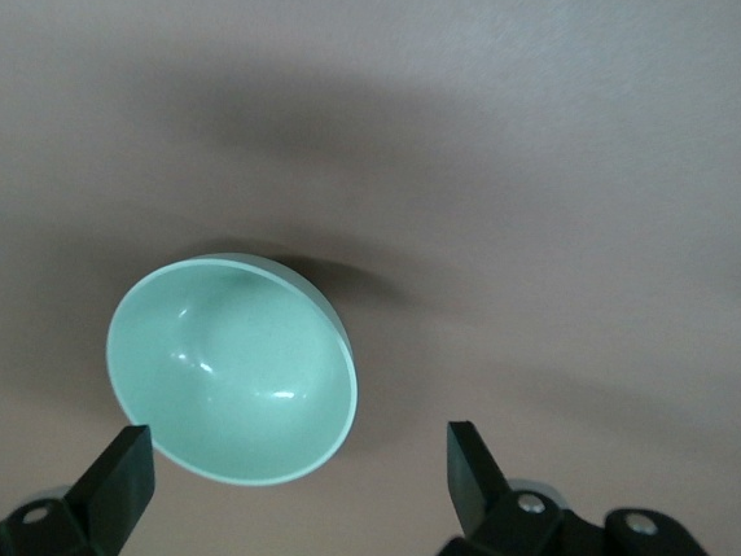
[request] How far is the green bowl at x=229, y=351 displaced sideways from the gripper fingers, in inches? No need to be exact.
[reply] 2in to the left or so.
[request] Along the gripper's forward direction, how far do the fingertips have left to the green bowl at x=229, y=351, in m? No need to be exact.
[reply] The green bowl at x=229, y=351 is 0.14m ahead.
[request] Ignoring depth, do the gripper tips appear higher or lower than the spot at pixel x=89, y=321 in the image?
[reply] The gripper tips are lower in the image.
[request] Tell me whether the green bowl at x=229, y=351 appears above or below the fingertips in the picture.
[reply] The green bowl at x=229, y=351 appears above the fingertips in the picture.
